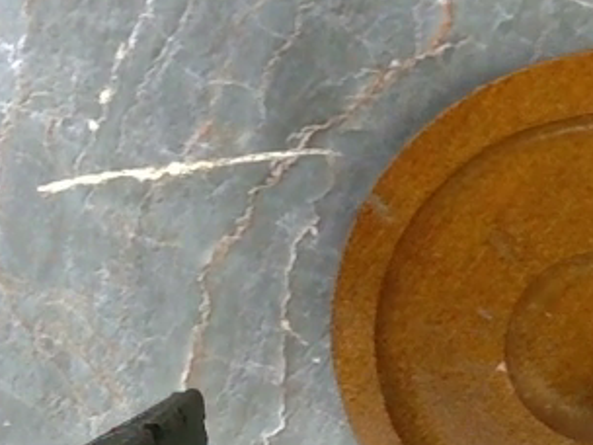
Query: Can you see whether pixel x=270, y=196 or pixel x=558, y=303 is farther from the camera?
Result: Pixel x=270, y=196.
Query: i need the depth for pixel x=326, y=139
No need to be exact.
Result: 154 mm.
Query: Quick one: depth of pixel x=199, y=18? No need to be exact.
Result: 158 mm.
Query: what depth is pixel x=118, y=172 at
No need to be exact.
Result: 172 mm.
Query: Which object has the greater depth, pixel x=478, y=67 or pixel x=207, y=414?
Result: Pixel x=207, y=414.
